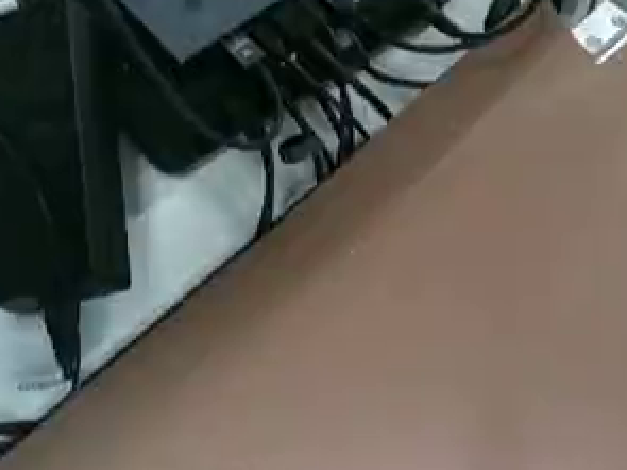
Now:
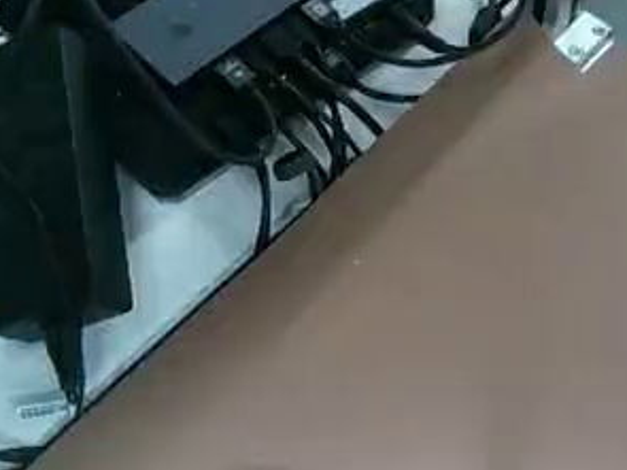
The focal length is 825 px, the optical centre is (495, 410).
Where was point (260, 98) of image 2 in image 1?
[268, 78]
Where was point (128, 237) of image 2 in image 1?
[130, 212]
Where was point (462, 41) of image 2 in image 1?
[477, 27]
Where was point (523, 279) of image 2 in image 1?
[524, 277]
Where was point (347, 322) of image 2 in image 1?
[344, 311]
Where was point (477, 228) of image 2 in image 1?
[481, 222]
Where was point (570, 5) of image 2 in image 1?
out of view
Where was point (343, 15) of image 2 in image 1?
out of view
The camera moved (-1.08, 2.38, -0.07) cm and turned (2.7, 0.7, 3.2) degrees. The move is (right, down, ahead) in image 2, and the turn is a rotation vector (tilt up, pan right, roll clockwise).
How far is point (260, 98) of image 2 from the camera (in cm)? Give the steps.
Same point in image 1: (268, 78)
Lens distortion: small
Corrected for the turn = (268, 78) rotated by (-2.7, -0.7, -3.2) degrees = (244, 134)
Disparity in y = 134 - 98 = 36 px
Pixels from centre = 134 - 410 = -276 px
Depth = (focal length * move down - pixels from centre * move ahead) / disparity = (825 * 2.38 - (-276) * (-0.07)) / 36 = (1963.5 - 19.32) / 36 = 1944.18 / 36 = 54.0 cm
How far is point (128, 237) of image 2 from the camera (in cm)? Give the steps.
Same point in image 1: (130, 212)
Lens distortion: small
Corrected for the turn = (130, 212) rotated by (-2.7, -0.7, -3.2) degrees = (112, 272)
Disparity in y = 272 - 237 = 35 px
Pixels from centre = 272 - 410 = -138 px
Depth = (focal length * move down - pixels from centre * move ahead) / disparity = (825 * 2.38 - (-138) * (-0.07)) / 35 = (1963.5 - 9.66) / 35 = 1953.84 / 35 = 55.8 cm
